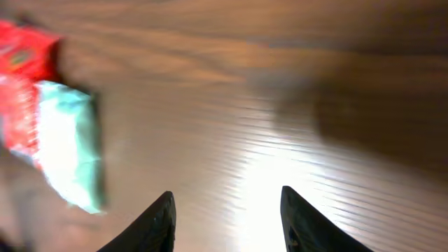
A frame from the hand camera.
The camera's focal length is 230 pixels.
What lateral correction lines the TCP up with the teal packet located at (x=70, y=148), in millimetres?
Left 140 mm
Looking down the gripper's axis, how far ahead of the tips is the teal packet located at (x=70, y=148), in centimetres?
10.7 cm
